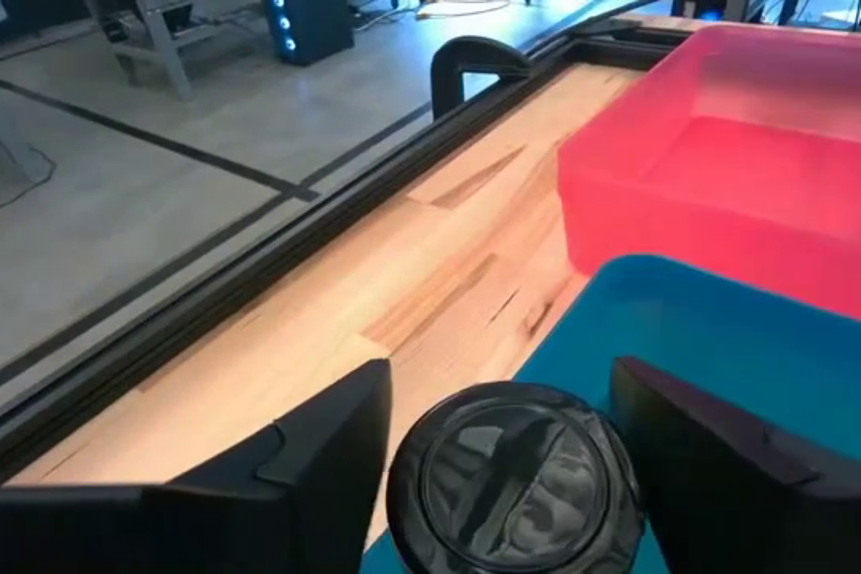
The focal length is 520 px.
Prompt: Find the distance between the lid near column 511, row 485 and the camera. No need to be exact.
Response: 8 cm.

